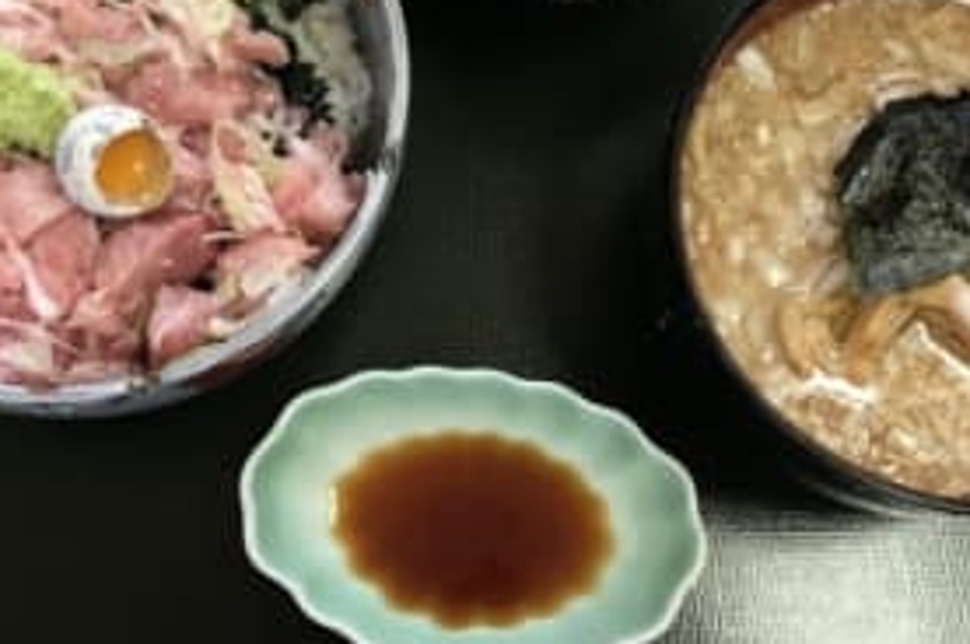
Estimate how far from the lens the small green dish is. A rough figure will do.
0.60 m
